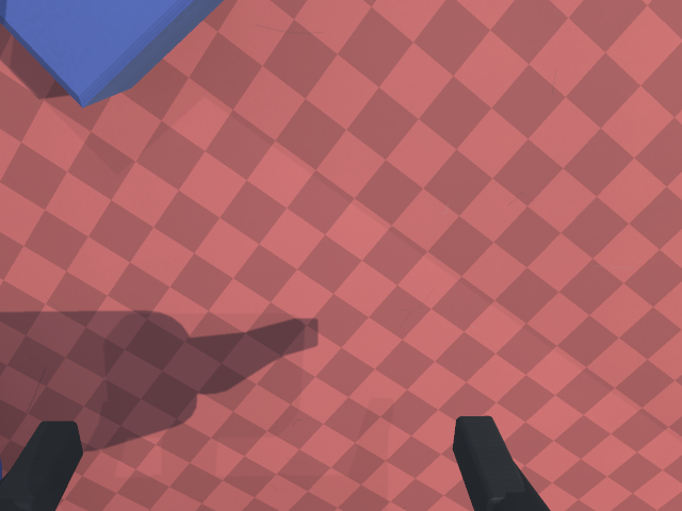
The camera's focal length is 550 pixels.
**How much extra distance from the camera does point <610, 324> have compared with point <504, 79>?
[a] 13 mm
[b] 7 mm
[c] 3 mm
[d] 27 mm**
d

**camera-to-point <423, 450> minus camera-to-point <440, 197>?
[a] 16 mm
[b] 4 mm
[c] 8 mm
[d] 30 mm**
d

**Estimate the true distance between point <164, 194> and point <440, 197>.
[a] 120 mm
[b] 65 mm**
b

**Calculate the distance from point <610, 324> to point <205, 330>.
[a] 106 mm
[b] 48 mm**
a

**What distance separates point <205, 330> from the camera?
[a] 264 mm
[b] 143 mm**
b

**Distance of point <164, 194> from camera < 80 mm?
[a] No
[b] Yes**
a

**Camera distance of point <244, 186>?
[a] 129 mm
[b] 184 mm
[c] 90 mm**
a

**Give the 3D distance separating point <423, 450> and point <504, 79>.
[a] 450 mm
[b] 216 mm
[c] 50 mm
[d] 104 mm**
d

